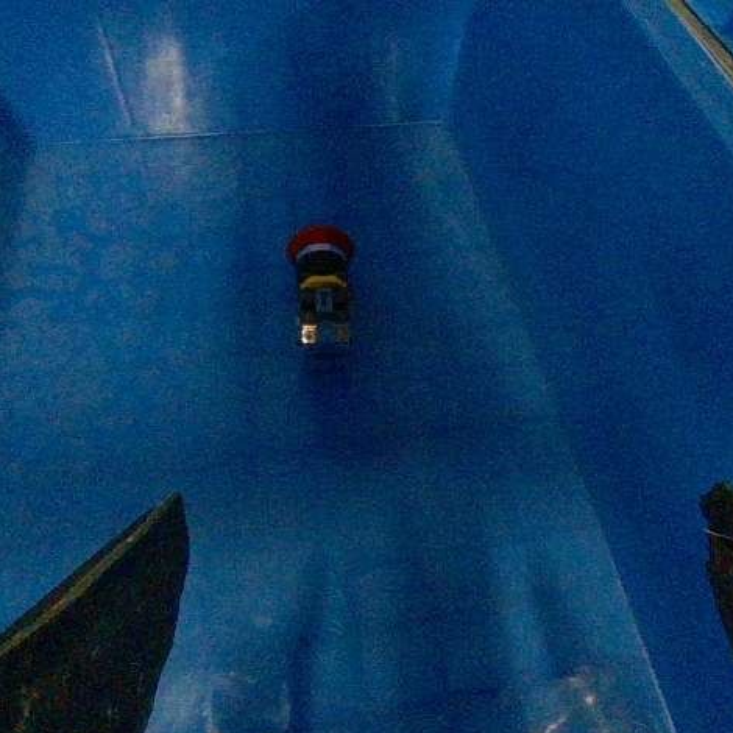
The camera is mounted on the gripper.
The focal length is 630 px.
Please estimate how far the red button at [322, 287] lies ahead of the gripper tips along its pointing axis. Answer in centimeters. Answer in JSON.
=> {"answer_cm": 23.6}
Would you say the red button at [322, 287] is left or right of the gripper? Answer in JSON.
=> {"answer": "left"}
